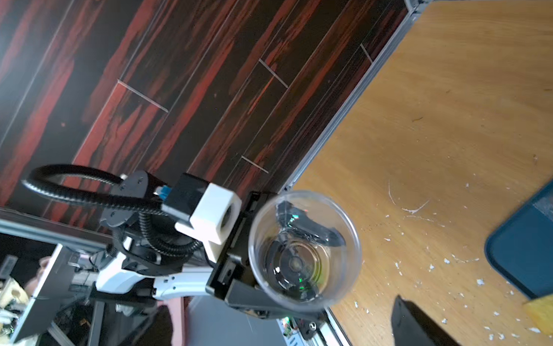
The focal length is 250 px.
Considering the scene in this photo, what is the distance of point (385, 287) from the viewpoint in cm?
46.4

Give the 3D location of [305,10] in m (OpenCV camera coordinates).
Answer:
(0.072, -0.372, 0.619)

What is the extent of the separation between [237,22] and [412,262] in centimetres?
59.0

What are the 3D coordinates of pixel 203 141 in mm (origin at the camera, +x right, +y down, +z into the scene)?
(-193, -79, 666)

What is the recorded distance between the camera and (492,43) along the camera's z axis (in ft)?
1.65

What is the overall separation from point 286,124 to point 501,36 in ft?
1.65

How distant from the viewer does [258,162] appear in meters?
0.77

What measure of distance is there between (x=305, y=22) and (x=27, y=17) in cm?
55.0

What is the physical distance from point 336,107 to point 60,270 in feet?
3.17

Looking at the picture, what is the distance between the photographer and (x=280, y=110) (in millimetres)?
714

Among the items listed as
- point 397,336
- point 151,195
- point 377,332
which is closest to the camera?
point 397,336

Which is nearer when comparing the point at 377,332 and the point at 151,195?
the point at 151,195

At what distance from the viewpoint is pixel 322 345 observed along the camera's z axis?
50.1 centimetres

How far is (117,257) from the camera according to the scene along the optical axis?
0.38 m

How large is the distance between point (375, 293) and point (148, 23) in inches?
26.36

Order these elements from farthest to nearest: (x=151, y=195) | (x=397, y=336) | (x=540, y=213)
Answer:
1. (x=540, y=213)
2. (x=151, y=195)
3. (x=397, y=336)

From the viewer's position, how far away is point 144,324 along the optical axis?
8.3 cm

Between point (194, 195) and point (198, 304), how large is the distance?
0.80 m

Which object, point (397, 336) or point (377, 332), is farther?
point (377, 332)

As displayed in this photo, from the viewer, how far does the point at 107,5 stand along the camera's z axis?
0.47 meters

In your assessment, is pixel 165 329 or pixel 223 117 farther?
pixel 223 117

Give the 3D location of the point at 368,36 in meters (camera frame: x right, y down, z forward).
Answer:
(0.266, -0.366, 0.719)

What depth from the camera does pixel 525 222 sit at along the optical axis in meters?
0.36
